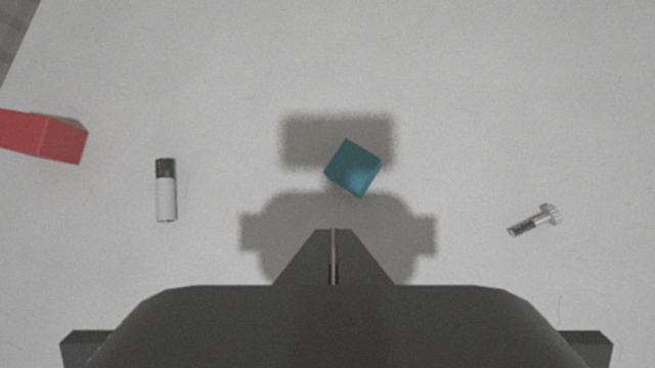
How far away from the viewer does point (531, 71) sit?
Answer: 296 millimetres
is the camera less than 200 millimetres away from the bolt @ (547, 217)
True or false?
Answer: False
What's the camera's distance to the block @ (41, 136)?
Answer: 302 millimetres
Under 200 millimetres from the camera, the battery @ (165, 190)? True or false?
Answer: False
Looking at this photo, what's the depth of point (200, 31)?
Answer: 346 millimetres
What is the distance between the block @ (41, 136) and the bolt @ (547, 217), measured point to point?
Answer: 371 millimetres
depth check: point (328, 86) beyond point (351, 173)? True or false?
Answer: True
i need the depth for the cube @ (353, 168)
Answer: 274 millimetres
